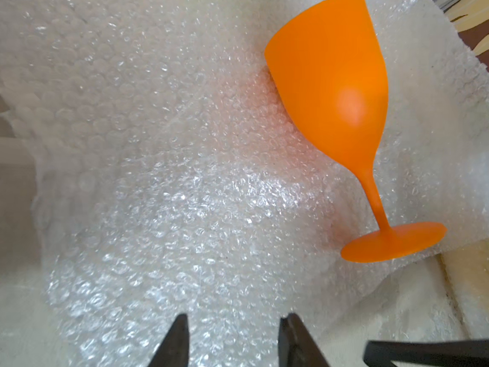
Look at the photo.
From the camera's view, is it false that the orange plastic goblet located at (322, 53) is to the right of the gripper?
Answer:
no
Which half of the photo could you skip when looking for the orange plastic goblet located at (322, 53), left or right?
Answer:
left
